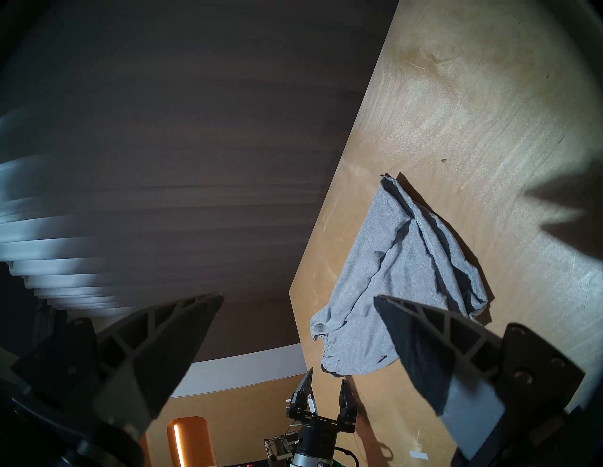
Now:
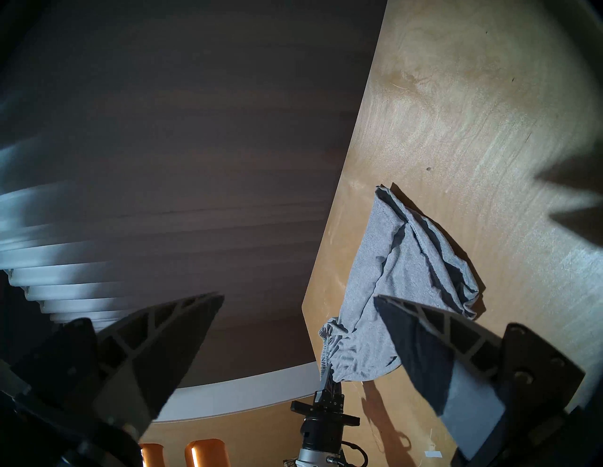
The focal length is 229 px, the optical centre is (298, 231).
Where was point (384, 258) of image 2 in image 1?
[382, 253]
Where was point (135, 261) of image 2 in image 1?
[120, 237]
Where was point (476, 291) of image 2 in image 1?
[484, 301]
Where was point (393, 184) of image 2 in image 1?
[400, 174]
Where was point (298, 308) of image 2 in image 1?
[285, 292]
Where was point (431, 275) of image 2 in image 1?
[437, 279]
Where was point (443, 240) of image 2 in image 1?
[453, 241]
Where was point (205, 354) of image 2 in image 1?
hidden
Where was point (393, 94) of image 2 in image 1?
[408, 73]
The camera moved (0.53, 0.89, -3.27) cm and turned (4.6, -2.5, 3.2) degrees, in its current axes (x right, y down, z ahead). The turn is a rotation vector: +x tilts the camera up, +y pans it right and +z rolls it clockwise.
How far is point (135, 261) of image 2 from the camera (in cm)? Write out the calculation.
In image 1: (120, 237)
Lens distortion: too large to triangulate
Depth by eye ≈ 125.8 cm
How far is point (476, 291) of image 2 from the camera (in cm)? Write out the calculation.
In image 1: (484, 301)
Lens distortion: too large to triangulate
Depth by eye ≈ 20.3 cm
